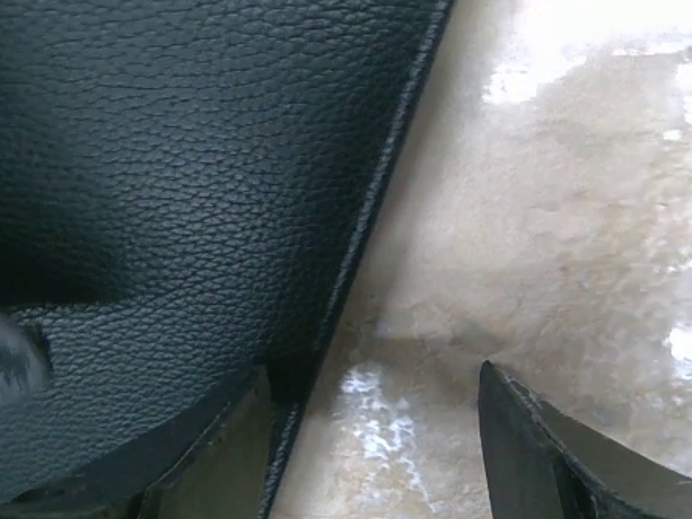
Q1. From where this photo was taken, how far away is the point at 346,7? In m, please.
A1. Roughly 0.131 m.

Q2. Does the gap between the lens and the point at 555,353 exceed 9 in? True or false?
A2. False.

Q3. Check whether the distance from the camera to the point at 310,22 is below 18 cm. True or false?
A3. True.

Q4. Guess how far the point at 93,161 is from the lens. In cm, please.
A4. Roughly 14.8 cm.

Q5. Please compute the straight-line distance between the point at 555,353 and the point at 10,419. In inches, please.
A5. Roughly 5.7 in.

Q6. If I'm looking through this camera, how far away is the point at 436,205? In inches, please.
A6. Roughly 5.8 in.

